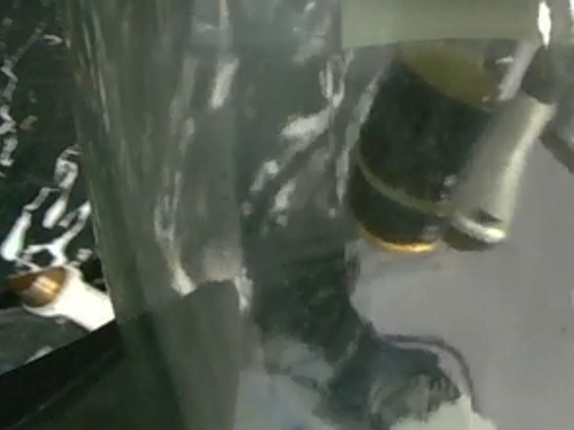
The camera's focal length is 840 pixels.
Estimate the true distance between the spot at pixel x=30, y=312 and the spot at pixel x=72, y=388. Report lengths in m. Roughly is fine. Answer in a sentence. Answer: Taking depth into account, the spot at pixel x=30, y=312 and the spot at pixel x=72, y=388 are 0.35 metres apart.
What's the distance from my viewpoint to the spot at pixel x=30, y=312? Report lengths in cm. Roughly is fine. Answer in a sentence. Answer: From where the picture was taken, the spot at pixel x=30, y=312 is about 43 centimetres away.
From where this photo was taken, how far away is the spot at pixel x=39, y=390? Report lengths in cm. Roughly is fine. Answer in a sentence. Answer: Relative to the camera, the spot at pixel x=39, y=390 sits at a depth of 10 centimetres.
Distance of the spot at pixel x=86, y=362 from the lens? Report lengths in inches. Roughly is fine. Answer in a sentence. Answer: The estimated depth of the spot at pixel x=86, y=362 from the camera is 4 inches.
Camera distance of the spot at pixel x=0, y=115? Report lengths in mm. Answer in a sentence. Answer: From where the picture was taken, the spot at pixel x=0, y=115 is about 323 millimetres away.
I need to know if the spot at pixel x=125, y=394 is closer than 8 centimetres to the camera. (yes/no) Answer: No.
